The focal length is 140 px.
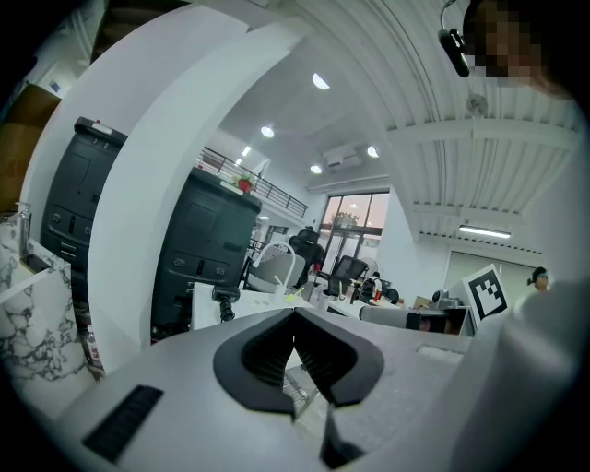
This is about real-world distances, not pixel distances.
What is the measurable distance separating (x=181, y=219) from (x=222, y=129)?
6452 mm

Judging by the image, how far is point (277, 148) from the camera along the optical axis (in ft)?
17.78

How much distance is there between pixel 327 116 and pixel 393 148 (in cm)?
294.0

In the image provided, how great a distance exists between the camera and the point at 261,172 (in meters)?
6.45

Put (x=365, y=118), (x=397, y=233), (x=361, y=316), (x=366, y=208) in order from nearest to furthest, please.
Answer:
(x=361, y=316), (x=365, y=118), (x=397, y=233), (x=366, y=208)

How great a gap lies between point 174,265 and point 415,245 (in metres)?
5.58

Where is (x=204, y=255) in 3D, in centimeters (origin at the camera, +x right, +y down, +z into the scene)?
(-49.7, 10.6, 68.0)

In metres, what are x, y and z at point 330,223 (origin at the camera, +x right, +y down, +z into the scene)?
(1.789, -0.658, 6.833)

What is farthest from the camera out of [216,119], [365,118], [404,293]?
[404,293]

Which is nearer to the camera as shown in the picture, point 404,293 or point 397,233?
point 404,293

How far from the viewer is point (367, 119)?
1.32 metres

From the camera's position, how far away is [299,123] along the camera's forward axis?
155.37 inches

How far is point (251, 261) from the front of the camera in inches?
43.37

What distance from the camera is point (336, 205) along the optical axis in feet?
22.55

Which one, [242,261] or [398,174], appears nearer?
[242,261]

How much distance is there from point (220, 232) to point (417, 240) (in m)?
5.32

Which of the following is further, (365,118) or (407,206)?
(407,206)

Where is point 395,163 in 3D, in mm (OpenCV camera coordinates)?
(1612, -1178, 1802)

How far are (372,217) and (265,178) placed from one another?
538.0cm

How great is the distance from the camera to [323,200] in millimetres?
7120

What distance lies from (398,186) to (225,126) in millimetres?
6372

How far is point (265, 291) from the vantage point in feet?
3.59

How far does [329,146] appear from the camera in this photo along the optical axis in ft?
14.92
